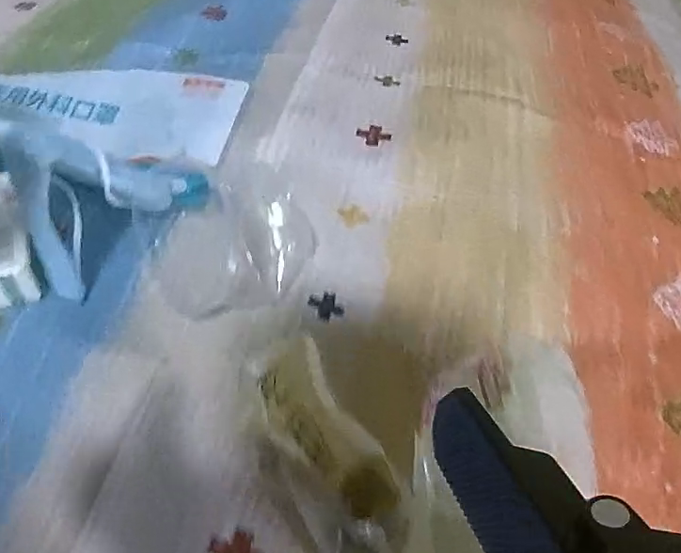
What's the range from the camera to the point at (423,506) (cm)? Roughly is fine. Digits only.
20
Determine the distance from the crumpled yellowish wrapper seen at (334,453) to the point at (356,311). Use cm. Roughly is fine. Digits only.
9
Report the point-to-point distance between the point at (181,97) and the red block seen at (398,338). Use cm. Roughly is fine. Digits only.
red block not visible
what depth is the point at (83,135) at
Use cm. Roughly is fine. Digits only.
31
